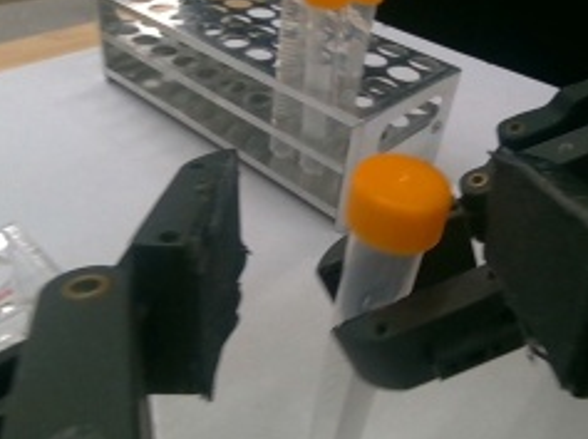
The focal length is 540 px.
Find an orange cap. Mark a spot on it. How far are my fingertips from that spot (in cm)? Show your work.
Where the fingertips would meet: pixel (357, 192), depth ≈ 11.2 cm
Orange cap: pixel (400, 202), depth ≈ 11.5 cm
Ahead = object depth − fingertip depth = 11.5 − 11.2 = 0.3 cm
Right of the fingertips ≈ 0.9 cm
Down from the fingertips ≈ 0.2 cm
Total distance = √(ahead² + right² + down²) = √(0.3² + 0.9² + 0.2²) = 1.0 cm
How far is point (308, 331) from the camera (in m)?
0.248
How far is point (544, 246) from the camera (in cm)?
8.0
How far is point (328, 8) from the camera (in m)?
0.257
